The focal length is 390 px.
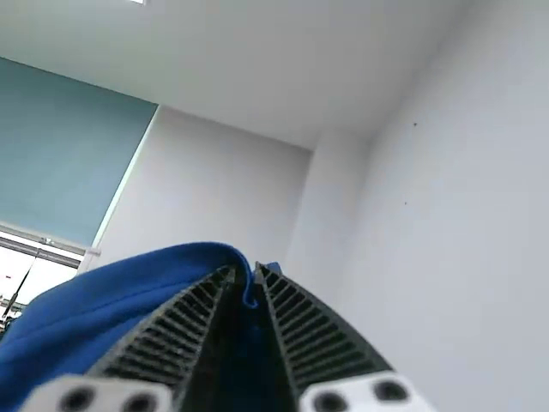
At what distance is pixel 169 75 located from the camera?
6.574ft

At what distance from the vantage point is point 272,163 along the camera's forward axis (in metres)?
2.172

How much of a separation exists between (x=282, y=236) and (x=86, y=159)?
1.121 metres

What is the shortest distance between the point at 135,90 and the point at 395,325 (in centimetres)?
182.6

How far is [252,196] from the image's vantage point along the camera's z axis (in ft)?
6.809

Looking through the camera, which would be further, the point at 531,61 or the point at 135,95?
the point at 135,95

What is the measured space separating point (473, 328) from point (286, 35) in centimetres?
128.5

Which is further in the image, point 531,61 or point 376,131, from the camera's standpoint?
point 376,131

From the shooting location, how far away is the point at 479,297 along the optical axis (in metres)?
0.783

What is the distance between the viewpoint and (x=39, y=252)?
189.3cm

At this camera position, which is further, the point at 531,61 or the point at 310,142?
the point at 310,142

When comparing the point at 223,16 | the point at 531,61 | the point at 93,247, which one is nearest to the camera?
the point at 531,61

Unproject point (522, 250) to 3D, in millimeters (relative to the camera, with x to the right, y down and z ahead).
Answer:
(459, 90, 708)

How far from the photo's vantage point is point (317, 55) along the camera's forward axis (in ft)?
5.375

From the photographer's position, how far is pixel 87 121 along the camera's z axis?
2.177m

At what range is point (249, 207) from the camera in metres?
2.050

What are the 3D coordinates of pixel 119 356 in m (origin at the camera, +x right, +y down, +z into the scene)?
(-0.032, 0.033, 0.083)

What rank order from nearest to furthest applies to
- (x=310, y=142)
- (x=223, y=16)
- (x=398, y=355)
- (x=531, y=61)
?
(x=531, y=61), (x=398, y=355), (x=223, y=16), (x=310, y=142)

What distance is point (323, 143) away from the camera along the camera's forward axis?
79.83 inches

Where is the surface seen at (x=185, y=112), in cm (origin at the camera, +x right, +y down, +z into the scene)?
(-47.9, -50.1, 222.7)

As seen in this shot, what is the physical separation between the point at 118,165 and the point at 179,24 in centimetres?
80.5

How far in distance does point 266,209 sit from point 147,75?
940 millimetres
